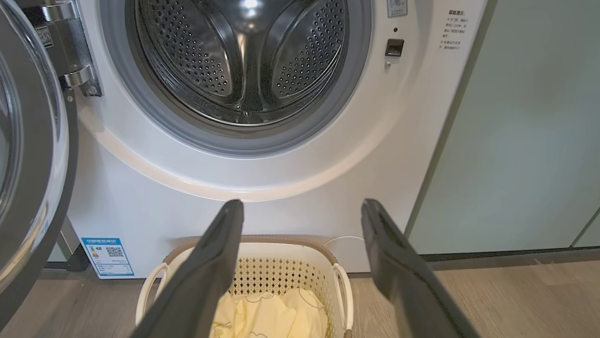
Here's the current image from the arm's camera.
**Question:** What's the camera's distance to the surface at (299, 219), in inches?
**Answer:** 21.5 inches.

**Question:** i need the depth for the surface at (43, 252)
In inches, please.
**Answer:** 13.6 inches.

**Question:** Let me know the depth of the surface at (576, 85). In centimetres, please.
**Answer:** 43.3 centimetres.

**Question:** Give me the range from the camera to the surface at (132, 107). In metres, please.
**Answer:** 0.419 metres.

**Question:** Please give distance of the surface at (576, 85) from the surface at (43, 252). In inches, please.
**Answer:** 29.1 inches.

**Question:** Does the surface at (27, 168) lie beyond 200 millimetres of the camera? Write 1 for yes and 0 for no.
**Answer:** 1

